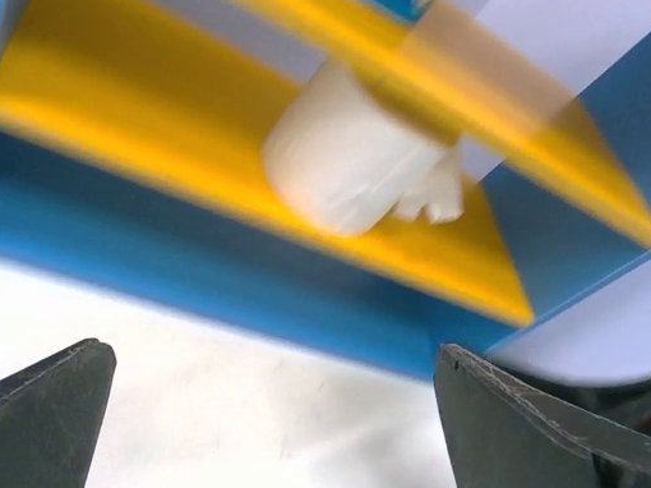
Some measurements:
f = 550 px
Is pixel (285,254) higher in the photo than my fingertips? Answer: Yep
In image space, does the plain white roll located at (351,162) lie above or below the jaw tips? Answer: Above
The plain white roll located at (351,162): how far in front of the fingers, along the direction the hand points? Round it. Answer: 0.22 m
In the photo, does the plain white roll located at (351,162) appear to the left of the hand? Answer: Nope
